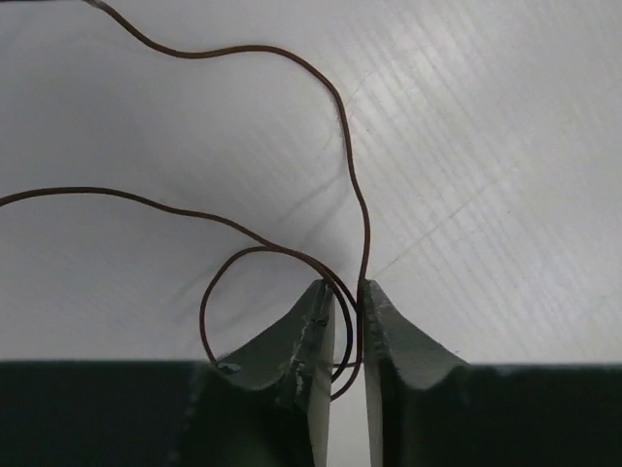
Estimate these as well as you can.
How far is the point at (308, 426) from where the picture was taken?
[A] 0.07 m [B] 0.14 m

[A] 0.07 m

Judge whether the point at (311, 241) lies more than 0.081 m away from the camera.
[A] No [B] Yes

[B] Yes

The point at (9, 30) closer than the point at (424, 269)?
[A] Yes [B] No

[A] Yes

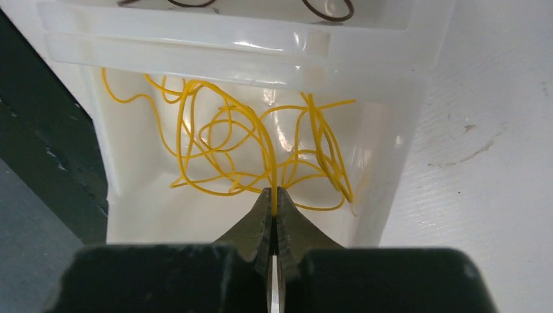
How far is the point at (234, 235) from where the picture was taken?
[A] 0.08 m [B] 0.05 m [C] 0.04 m

[A] 0.08 m

Judge whether the point at (484, 24) lies more than 0.064 m away from the camera.
[A] Yes [B] No

[A] Yes

The point at (123, 233) closer than the point at (281, 48)?
[A] Yes [B] No

[B] No

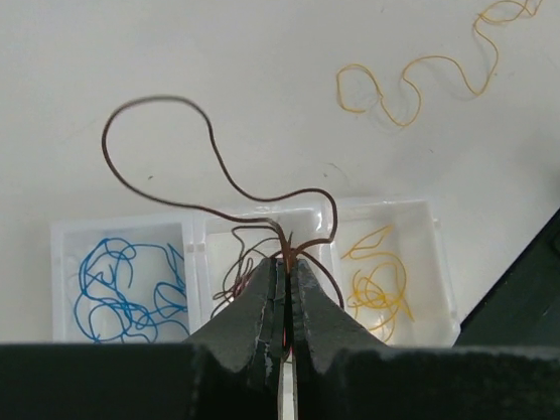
How far is the point at (446, 314) from where the picture was taken?
[A] 0.42 m [B] 0.26 m

[A] 0.42 m

Judge whether the point at (337, 158) lies more than 0.3 m away from the camera.
[A] No [B] Yes

[B] Yes

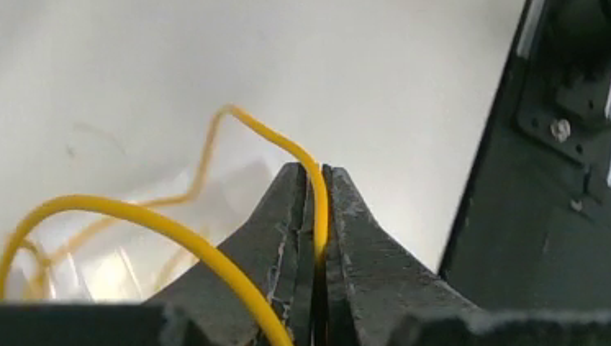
How far is the point at (12, 199) from where the picture was taken?
[A] 1.78 m [B] 0.39 m [C] 3.80 m [D] 0.84 m

[B] 0.39 m

Judge whether the point at (508, 84) lies more than 0.98 m away from the camera.
[A] No [B] Yes

[A] No

